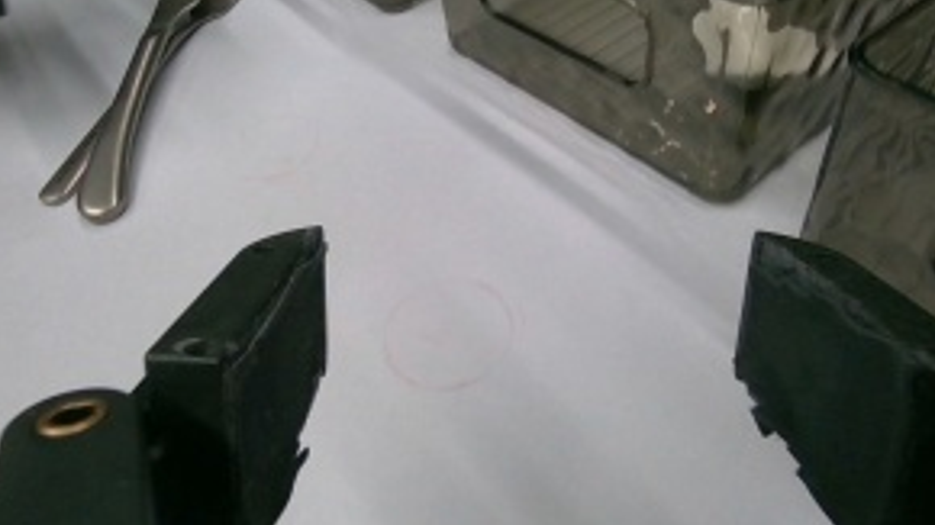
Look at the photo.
The utensil handle at (104,178) and the faint pencilled circle at (452,326) are 16.0 cm apart.
The faint pencilled circle at (452,326) is roughly 4.0 cm across.
Between the faint pencilled circle at (452,326) and the utensil handle at (104,178), the one that comes first in depth is the faint pencilled circle.
